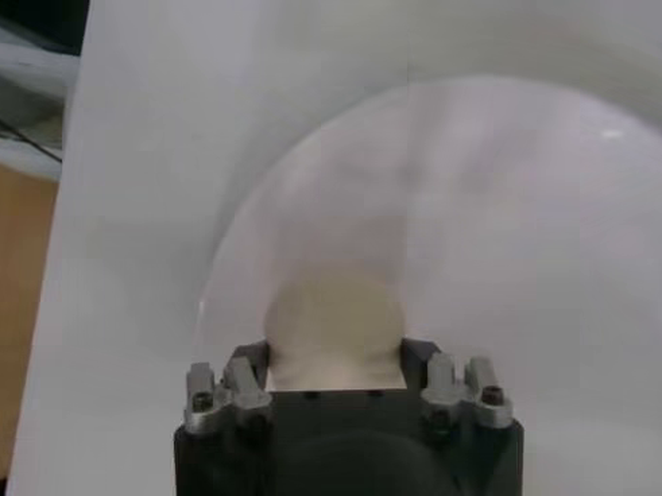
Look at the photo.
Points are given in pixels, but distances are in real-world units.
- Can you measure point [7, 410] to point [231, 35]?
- about 117.9 cm
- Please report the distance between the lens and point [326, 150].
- about 24.9 cm
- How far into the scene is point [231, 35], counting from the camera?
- about 27.5 cm
